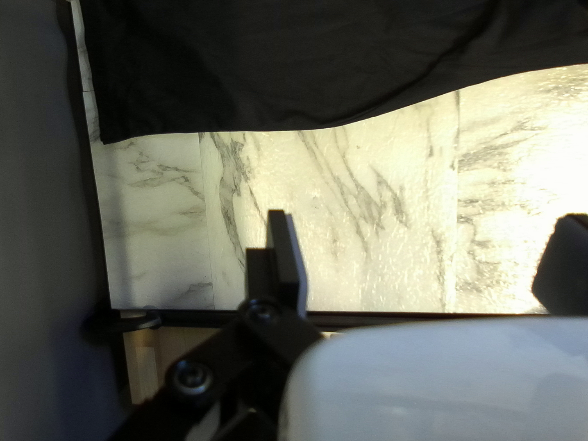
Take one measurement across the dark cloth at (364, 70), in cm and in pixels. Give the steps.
Physical size ≈ 51.3 cm
Endpoints: (92, 70), (529, 70)
Size in pixels = 529 − 92 = 437 px
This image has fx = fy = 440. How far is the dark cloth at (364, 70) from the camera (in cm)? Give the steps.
Depth = focal length × physical size / size in pixels = 440 × 51.3 / 437 = 51.7 cm
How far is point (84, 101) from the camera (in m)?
0.594
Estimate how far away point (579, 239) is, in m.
0.129
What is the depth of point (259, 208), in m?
0.572
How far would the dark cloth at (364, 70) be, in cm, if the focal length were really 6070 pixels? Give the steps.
Depth = focal length × physical size / size in pixels = 6070 × 51.3 / 437 = 712.6 cm
